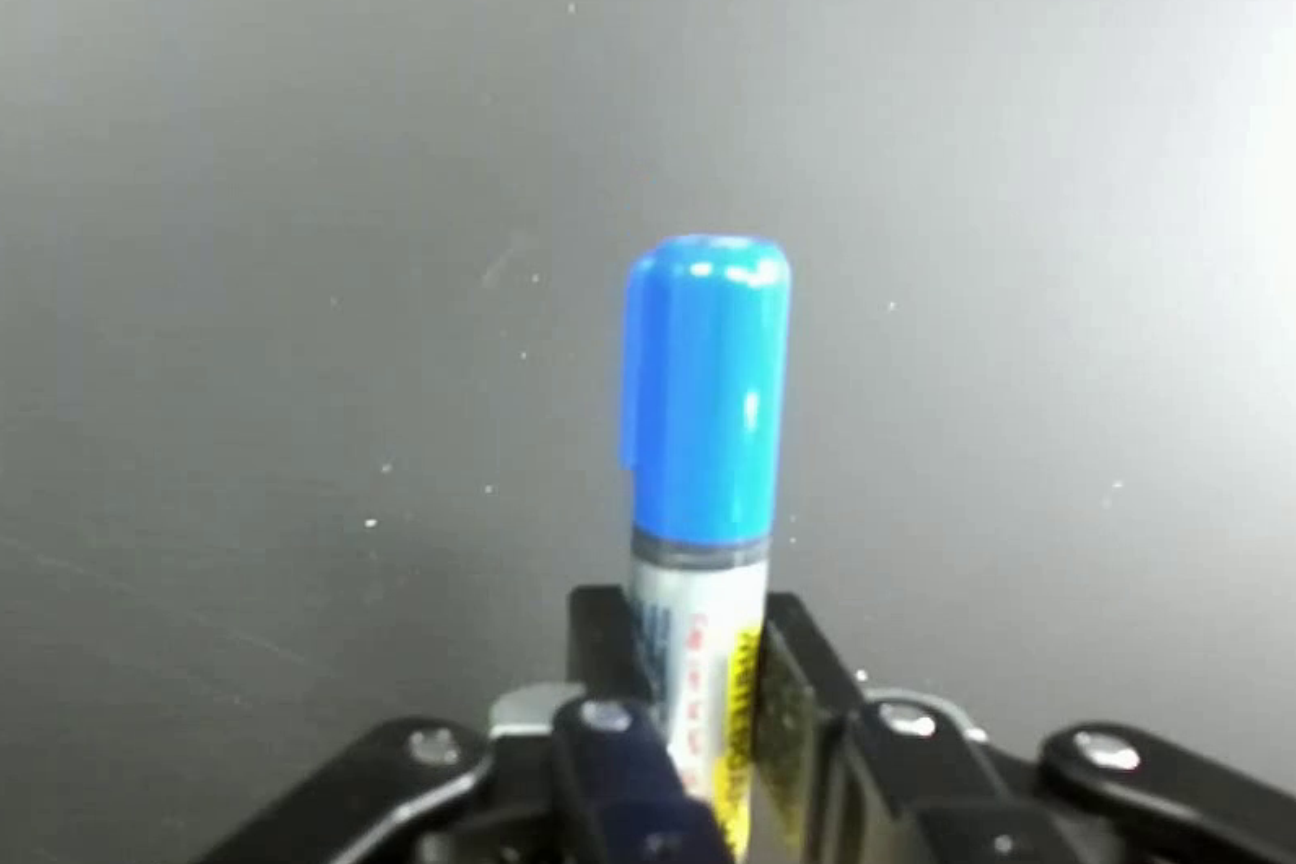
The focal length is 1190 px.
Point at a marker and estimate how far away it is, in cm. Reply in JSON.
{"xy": [709, 288], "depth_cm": 14.1}
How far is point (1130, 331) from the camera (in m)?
0.280
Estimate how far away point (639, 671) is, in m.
0.144
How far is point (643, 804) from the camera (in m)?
0.104
